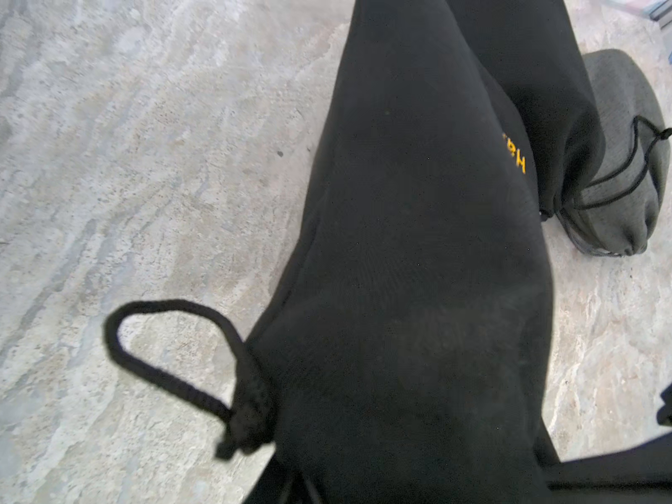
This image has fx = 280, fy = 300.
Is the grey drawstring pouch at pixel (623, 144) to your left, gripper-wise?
no
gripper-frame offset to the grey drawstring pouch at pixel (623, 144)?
257 mm right, 53 mm up, 251 mm forward
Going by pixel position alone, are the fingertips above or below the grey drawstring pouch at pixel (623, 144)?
below
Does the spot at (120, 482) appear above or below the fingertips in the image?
below
